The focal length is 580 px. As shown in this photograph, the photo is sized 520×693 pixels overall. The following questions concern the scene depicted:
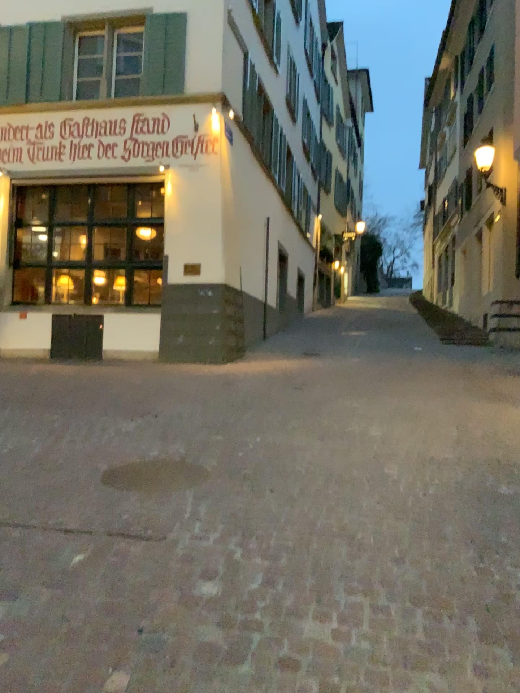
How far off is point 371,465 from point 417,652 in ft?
7.43

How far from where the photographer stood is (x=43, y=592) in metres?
2.35

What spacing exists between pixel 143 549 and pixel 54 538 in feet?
1.52

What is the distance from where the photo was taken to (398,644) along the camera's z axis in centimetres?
209

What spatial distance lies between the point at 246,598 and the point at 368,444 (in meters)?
2.72

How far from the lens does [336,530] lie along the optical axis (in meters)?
3.05

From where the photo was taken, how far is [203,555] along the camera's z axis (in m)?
2.72

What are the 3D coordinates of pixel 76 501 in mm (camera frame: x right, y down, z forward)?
(-1068, 945, 3357)

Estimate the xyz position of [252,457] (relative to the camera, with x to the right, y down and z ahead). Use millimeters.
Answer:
(-53, 890, 4320)

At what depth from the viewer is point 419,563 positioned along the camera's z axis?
107 inches

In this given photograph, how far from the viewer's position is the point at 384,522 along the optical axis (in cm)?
319

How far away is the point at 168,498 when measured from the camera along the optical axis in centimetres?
345

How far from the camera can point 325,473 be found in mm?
4031

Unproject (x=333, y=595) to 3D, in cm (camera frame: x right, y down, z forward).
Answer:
(31, 107, 239)

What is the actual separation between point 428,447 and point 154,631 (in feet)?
11.1

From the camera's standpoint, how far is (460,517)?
3.33 m
